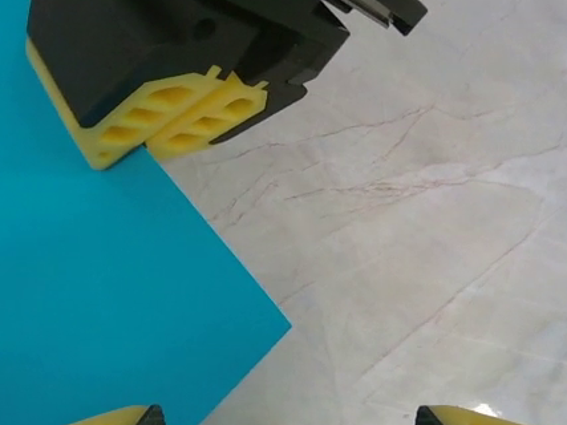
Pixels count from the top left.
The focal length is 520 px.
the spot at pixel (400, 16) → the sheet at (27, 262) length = 13.7 cm
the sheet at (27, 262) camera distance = 16.6 cm
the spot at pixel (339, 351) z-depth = 18.6 cm
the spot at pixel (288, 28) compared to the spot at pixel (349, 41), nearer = the spot at pixel (288, 28)
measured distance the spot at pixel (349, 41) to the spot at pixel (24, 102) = 13.8 cm
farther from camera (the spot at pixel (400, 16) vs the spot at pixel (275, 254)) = the spot at pixel (275, 254)
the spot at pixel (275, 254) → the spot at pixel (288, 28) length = 8.7 cm
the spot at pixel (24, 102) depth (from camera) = 18.2 cm
